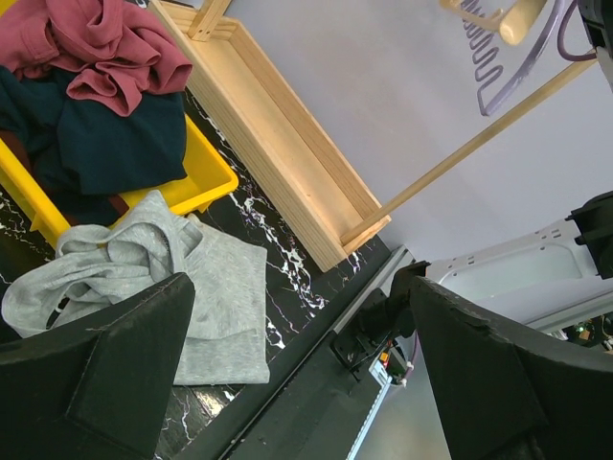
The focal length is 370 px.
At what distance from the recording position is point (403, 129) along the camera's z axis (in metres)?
0.802

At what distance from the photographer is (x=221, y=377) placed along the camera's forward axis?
40.8cm

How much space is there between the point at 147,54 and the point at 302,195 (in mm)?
311

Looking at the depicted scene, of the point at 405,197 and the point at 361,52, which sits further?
the point at 361,52

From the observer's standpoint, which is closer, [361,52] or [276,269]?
[276,269]

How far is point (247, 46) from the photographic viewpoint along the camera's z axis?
2.738 ft

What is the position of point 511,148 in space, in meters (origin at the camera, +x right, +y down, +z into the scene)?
(0.397, -0.166, 0.721)

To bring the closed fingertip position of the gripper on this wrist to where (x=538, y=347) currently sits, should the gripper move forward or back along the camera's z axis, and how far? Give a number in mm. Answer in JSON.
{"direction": "back", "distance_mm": 71}

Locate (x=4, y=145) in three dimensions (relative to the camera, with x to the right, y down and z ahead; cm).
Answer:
(-27.7, -8.0, 33.6)

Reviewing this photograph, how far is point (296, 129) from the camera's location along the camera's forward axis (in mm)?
831

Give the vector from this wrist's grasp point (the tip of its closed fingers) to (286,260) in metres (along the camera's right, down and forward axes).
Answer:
(-0.032, 0.023, 0.451)

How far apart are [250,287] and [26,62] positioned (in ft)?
1.153

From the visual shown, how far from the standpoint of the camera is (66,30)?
1.197 ft

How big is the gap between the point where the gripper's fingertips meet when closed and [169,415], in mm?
302

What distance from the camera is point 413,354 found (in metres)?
0.680

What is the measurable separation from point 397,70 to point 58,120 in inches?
24.98

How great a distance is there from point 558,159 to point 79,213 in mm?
779

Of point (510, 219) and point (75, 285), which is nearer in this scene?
point (75, 285)

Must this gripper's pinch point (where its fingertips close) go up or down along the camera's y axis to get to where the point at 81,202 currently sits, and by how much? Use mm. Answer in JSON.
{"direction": "up", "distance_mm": 52}

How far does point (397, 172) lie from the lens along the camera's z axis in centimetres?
83.7

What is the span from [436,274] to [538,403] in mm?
467

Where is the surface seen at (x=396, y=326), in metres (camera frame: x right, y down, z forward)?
(0.132, 0.139, 0.559)

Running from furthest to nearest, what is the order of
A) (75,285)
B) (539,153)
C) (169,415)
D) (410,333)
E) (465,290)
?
(539,153) → (410,333) → (465,290) → (169,415) → (75,285)

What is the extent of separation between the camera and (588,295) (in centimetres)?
73.1

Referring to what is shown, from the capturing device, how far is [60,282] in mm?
304

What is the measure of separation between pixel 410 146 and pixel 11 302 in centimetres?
72.9

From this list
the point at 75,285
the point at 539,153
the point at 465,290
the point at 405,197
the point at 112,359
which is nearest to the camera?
the point at 112,359
